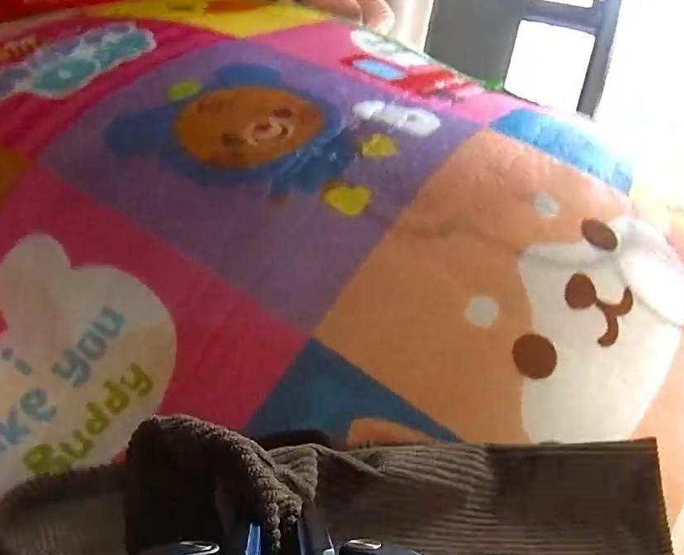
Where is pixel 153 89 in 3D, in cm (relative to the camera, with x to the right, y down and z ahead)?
(-11.7, -12.4, 37.7)

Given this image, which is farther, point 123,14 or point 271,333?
point 123,14

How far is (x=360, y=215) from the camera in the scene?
0.316 meters

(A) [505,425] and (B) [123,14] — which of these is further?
(B) [123,14]

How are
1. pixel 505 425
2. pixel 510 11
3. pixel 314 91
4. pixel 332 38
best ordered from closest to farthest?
pixel 505 425 → pixel 314 91 → pixel 332 38 → pixel 510 11

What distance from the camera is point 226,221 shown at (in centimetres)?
31.6

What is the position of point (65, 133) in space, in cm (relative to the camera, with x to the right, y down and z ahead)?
(-16.7, -9.4, 35.3)

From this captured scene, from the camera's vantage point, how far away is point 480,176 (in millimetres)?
341

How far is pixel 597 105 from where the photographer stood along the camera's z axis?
2.491m

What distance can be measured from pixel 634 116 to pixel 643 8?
0.486 m

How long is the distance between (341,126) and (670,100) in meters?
2.438

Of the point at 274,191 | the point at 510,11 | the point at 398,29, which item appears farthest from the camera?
the point at 510,11

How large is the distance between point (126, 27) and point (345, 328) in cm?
33.4

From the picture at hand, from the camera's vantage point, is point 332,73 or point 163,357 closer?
point 163,357

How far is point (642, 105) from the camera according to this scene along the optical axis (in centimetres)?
237.6

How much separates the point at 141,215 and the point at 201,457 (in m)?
0.209

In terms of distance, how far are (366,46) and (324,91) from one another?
131mm

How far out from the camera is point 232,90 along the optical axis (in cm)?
37.8

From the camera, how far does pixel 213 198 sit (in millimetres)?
322

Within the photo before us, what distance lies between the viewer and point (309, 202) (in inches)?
12.56

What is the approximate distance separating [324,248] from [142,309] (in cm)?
9.5

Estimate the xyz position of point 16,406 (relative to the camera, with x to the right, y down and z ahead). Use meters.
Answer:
(-0.162, 0.061, 0.276)

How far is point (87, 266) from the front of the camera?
1.021ft
